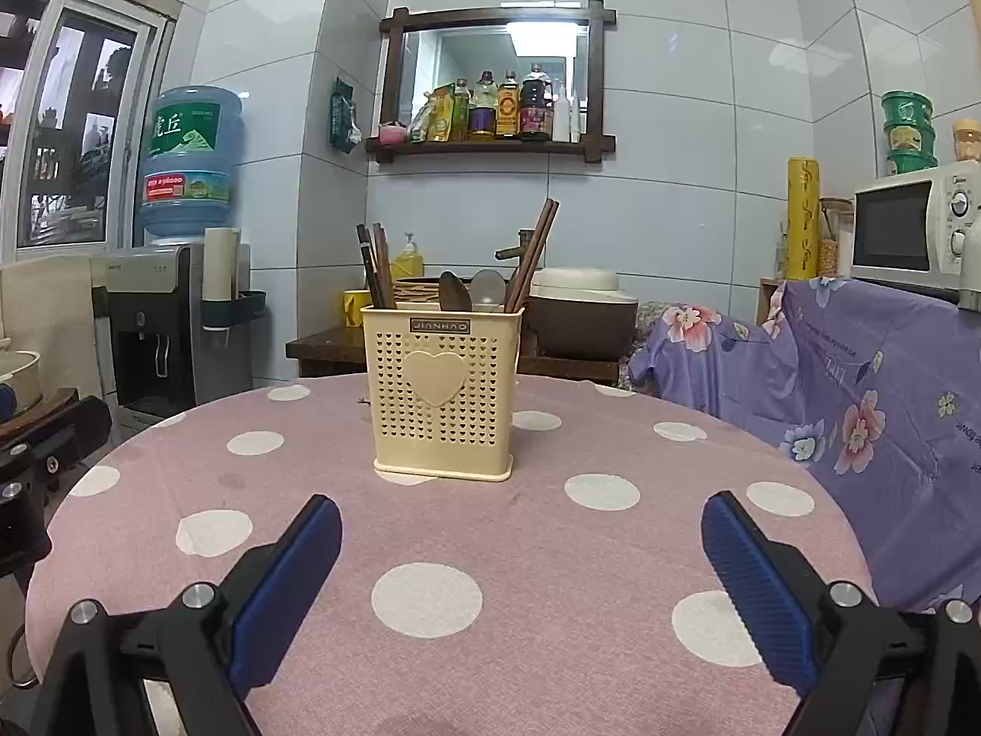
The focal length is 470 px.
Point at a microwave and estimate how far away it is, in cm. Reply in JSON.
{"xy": [908, 233], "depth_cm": 69.0}
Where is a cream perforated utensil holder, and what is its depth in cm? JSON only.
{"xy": [443, 371], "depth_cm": 40.1}
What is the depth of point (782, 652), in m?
0.064
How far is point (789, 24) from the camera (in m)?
1.106
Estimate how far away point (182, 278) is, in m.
0.830
